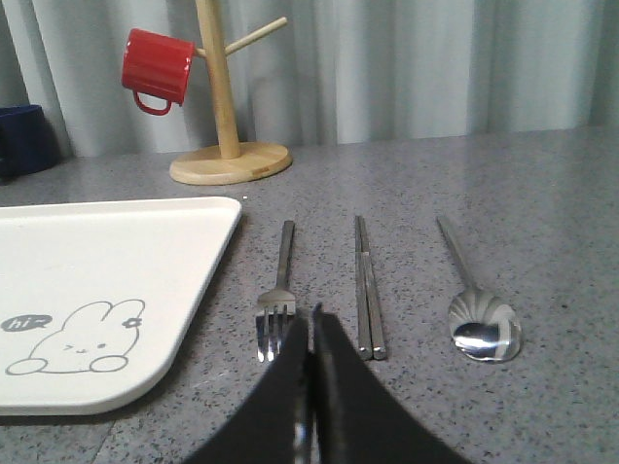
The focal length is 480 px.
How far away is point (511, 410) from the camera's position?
21.7 centimetres

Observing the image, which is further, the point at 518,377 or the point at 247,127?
the point at 247,127

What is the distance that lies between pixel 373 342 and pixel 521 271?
0.126m

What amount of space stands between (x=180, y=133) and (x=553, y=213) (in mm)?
489

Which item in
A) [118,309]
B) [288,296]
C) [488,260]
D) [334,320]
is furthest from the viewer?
[488,260]

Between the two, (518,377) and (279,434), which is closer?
(279,434)

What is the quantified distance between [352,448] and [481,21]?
25.04 inches

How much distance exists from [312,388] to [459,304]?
22.3 centimetres

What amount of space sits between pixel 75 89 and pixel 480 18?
539mm

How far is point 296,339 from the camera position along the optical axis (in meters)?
0.100

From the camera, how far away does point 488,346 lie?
9.90 inches

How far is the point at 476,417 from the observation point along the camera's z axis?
21.5 centimetres

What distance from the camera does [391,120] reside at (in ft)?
2.168

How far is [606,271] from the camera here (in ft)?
1.033

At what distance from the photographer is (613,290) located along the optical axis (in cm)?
29.6

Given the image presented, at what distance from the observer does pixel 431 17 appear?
59.6cm

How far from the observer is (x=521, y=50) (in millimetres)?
609

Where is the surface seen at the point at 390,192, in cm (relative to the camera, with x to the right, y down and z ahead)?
(8.1, -4.0, 47.7)

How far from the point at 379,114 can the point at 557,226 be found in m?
0.327

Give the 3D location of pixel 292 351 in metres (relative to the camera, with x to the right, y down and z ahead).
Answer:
(-0.003, 0.023, 0.095)

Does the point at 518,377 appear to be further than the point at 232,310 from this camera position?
No

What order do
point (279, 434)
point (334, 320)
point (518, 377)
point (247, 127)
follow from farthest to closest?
point (247, 127) → point (518, 377) → point (334, 320) → point (279, 434)

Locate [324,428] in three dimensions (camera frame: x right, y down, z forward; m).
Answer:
(0.003, 0.035, 0.087)
